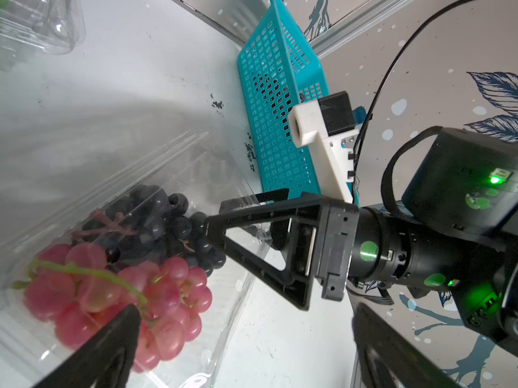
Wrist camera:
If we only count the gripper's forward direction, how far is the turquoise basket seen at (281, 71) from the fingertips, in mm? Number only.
306
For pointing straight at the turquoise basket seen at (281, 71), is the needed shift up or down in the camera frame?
up
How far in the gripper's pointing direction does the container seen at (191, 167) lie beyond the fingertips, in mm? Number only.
179
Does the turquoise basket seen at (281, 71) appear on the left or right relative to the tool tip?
right
